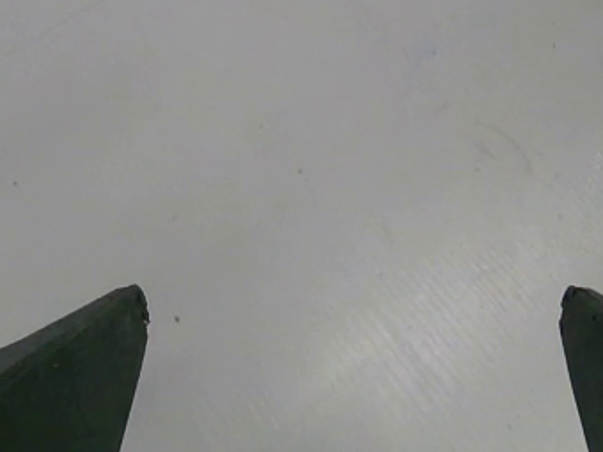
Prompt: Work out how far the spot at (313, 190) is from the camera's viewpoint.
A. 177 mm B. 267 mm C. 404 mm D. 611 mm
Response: C.

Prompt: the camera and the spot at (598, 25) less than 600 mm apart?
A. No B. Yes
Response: B.

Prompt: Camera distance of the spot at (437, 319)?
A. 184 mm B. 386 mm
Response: B.

